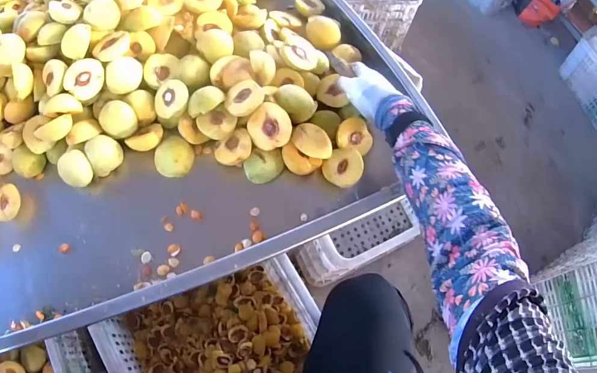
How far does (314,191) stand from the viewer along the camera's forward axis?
55.3 centimetres

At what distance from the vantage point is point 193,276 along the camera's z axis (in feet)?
1.40

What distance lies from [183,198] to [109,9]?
0.31 metres

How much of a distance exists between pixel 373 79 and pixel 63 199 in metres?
0.49

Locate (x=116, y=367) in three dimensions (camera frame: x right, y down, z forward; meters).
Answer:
(-0.287, 0.303, 0.506)

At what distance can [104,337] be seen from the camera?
52.2 cm

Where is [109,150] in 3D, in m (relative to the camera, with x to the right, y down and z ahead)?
(-0.269, -0.056, 0.482)

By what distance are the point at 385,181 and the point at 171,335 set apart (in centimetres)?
49.4

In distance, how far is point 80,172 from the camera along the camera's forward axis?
457 millimetres

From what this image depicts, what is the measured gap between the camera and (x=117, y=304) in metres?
0.39

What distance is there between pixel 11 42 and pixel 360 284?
0.64 metres

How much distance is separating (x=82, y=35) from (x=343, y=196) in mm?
454

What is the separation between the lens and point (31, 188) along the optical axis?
18.70 inches

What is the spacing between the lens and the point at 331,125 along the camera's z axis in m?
0.56

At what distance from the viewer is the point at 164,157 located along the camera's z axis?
499 mm

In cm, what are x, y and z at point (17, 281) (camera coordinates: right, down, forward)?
(-41.2, 14.2, 42.2)

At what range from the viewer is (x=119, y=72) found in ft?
1.58
